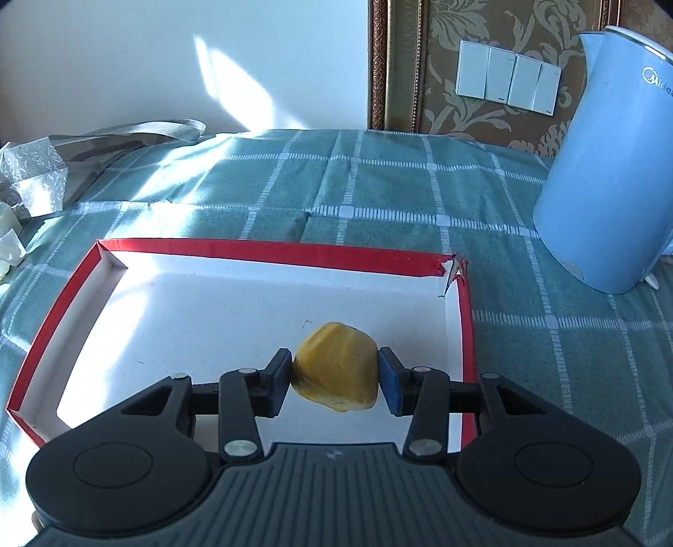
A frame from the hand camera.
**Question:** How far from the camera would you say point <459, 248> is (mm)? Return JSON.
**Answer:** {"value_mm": 254}

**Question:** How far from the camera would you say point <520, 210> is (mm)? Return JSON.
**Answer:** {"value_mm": 290}

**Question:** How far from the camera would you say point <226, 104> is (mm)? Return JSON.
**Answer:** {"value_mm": 526}

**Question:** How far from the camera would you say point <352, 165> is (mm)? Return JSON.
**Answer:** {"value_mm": 342}

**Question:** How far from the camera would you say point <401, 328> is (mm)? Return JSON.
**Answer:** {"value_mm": 203}

